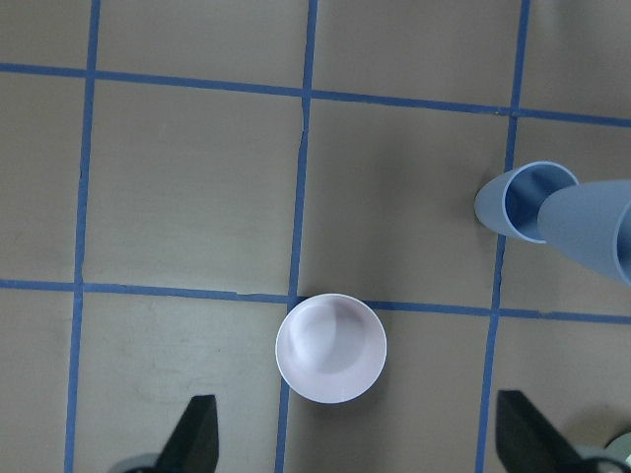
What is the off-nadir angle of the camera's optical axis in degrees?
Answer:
4 degrees
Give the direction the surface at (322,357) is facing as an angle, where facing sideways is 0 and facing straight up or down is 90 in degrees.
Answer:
88 degrees
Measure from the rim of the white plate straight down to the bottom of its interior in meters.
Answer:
0.041 meters
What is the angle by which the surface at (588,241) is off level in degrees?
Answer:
85 degrees
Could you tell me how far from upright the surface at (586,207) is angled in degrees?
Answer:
7 degrees
